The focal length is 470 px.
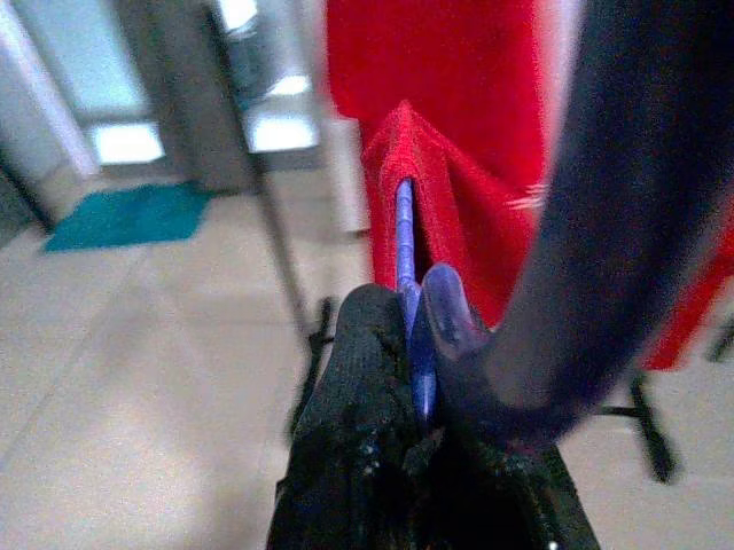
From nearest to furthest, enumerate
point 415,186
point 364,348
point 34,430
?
1. point 364,348
2. point 415,186
3. point 34,430

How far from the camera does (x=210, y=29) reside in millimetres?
561

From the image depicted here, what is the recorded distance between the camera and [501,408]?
0.064 meters

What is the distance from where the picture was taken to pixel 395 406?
63 millimetres

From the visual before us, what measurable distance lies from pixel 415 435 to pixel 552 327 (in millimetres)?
24

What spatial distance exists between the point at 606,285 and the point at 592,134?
1.8 centimetres

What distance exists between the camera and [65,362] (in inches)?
42.69

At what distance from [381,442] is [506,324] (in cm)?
2.4

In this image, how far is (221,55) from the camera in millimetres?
586

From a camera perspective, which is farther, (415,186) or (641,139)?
(415,186)

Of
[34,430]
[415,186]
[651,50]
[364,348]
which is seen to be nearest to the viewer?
[651,50]

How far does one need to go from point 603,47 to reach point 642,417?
967 millimetres

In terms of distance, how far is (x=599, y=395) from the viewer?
6.1 centimetres

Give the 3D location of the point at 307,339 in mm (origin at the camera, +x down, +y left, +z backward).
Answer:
(142, 121, -971)

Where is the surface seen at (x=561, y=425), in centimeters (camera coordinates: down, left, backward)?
(2.1, -2.7, -6.3)

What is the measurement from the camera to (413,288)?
3.92 inches

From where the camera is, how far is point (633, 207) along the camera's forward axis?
5.3 cm

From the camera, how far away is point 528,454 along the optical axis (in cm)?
6.4

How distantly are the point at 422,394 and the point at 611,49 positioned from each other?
0.050 m

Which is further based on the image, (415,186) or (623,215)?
(415,186)

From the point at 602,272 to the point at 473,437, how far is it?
0.094 ft

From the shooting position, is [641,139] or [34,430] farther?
[34,430]

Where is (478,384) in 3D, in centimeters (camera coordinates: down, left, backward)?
(1.6, -1.6, -6.6)
